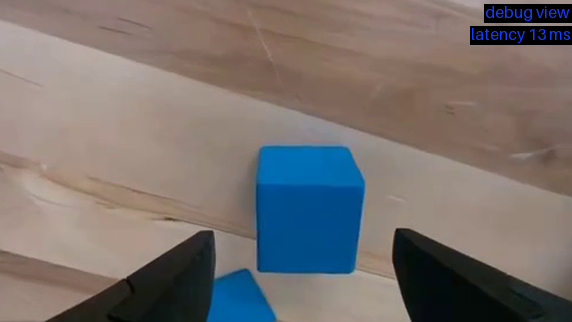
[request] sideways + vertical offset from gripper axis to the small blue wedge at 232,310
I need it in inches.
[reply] Left 1.1 in / down 1.8 in
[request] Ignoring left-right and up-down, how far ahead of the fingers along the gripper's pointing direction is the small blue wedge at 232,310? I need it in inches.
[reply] 1.1 in
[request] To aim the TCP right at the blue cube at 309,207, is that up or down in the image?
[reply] Up
